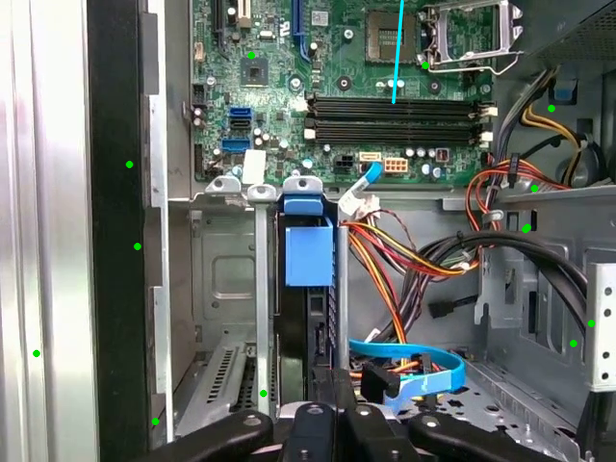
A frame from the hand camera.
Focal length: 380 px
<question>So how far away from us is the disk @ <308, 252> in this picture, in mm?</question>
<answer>167 millimetres</answer>
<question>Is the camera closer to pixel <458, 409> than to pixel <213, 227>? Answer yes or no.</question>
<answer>yes</answer>
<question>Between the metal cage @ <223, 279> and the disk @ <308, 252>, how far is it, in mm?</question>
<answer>169 millimetres</answer>
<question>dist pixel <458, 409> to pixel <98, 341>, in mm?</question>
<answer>212 millimetres</answer>
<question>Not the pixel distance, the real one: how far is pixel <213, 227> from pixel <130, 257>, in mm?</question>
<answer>170 millimetres</answer>
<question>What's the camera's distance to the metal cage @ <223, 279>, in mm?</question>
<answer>317 millimetres</answer>
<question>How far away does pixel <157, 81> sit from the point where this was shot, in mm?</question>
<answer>150 millimetres</answer>
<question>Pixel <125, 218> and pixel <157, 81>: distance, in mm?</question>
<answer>55 millimetres</answer>
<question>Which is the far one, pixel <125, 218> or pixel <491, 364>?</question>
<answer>pixel <491, 364></answer>
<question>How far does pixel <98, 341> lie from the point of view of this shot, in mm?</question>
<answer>146 millimetres</answer>
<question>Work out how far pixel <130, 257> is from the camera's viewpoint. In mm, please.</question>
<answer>146 millimetres</answer>
